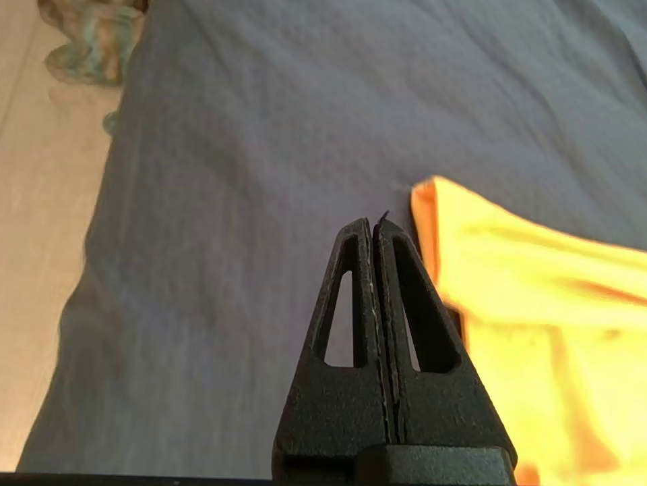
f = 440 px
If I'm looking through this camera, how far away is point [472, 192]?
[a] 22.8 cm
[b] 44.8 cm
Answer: a
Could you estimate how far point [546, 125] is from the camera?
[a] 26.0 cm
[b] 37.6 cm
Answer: a
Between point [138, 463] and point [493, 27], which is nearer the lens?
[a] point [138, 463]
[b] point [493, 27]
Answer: a
